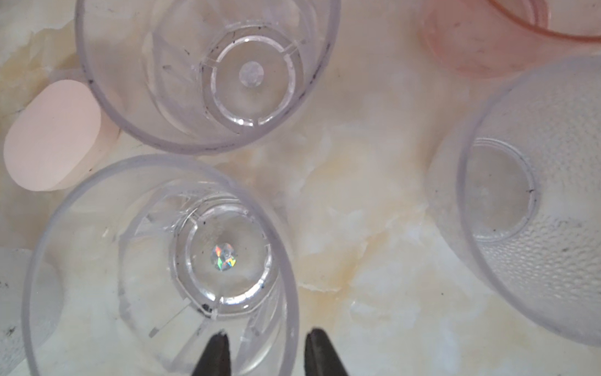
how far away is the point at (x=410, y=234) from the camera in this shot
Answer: 19.0cm
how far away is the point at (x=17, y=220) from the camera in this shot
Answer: 20.3cm
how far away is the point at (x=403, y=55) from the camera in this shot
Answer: 18.8cm
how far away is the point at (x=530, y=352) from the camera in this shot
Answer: 18.8cm
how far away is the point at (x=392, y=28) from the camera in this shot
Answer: 18.8cm
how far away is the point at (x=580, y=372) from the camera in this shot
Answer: 18.7cm
